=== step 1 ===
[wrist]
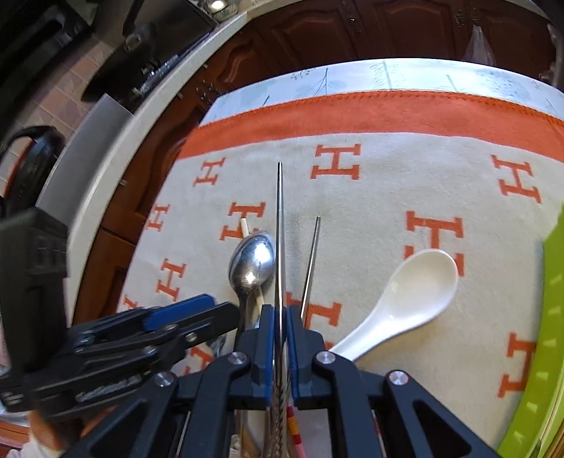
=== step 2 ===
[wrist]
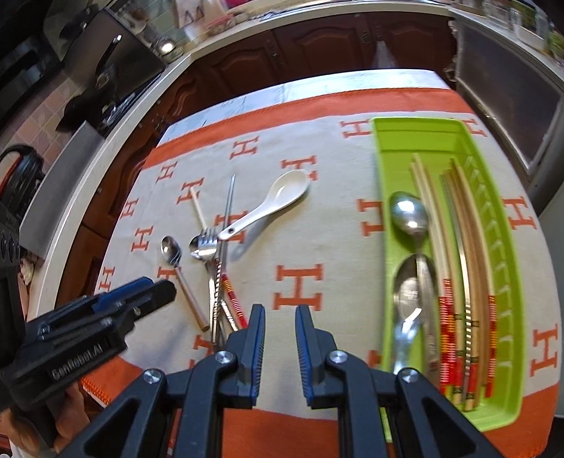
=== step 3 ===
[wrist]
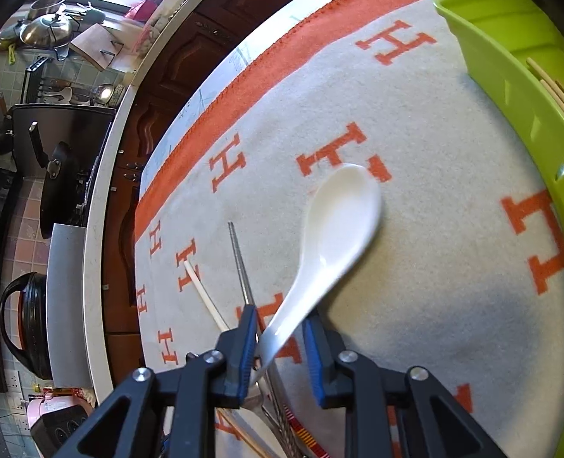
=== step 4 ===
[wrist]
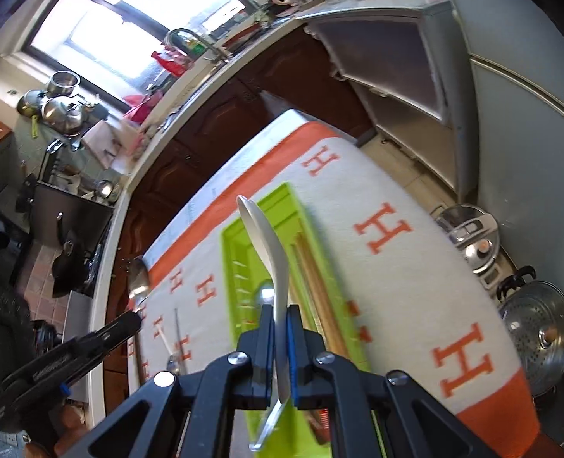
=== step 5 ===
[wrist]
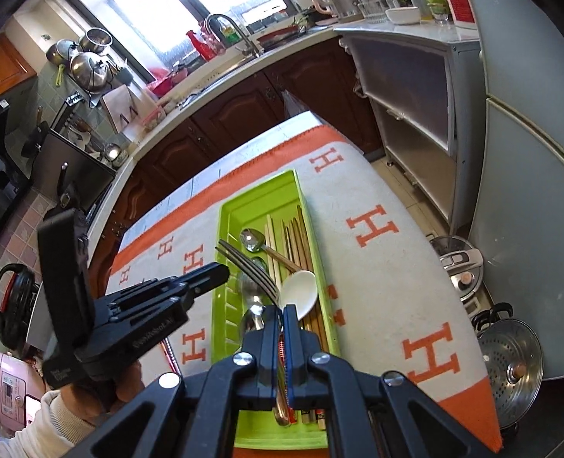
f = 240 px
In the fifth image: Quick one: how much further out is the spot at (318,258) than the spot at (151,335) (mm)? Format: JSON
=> {"answer_mm": 102}
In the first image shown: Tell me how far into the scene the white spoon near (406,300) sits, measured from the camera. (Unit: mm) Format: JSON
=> {"answer_mm": 134}
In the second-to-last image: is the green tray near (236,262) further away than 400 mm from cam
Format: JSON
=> {"answer": false}
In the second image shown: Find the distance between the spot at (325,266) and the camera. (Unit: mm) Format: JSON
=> {"answer_mm": 217}
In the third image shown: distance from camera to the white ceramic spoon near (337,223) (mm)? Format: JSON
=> {"answer_mm": 120}
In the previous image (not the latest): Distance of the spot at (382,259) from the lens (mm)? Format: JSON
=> {"answer_mm": 211}
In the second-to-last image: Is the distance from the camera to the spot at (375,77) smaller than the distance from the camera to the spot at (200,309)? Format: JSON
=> {"answer": false}
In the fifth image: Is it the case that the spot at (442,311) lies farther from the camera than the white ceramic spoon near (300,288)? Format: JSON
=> {"answer": false}
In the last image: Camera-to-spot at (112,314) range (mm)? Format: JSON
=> {"answer_mm": 126}
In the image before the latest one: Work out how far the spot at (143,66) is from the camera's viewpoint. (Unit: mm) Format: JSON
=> {"answer_mm": 1583}
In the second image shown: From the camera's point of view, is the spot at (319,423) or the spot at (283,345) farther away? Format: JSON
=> {"answer": "spot at (283,345)"}
